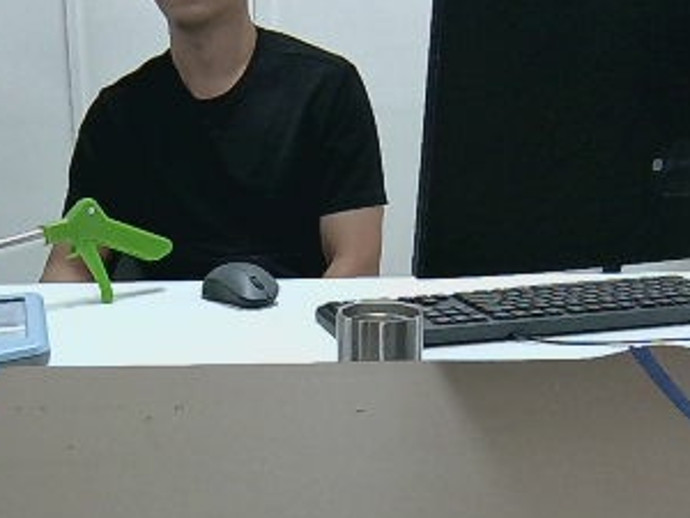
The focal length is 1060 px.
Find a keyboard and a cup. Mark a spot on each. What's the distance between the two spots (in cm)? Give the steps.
Keyboard: pixel (635, 302), depth ≈ 112.5 cm
Cup: pixel (373, 328), depth ≈ 68.7 cm
Offset in the image plane ≈ 32.7 cm
Depth offset = 112.5 − 68.7 = 43.8 cm
Distance = √(offset in the image plane² + depth offset²) = √(32.7² + 43.8²) = 54.7 cm
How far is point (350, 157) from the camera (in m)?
1.53
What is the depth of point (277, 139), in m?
1.52
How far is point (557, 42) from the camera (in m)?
0.68
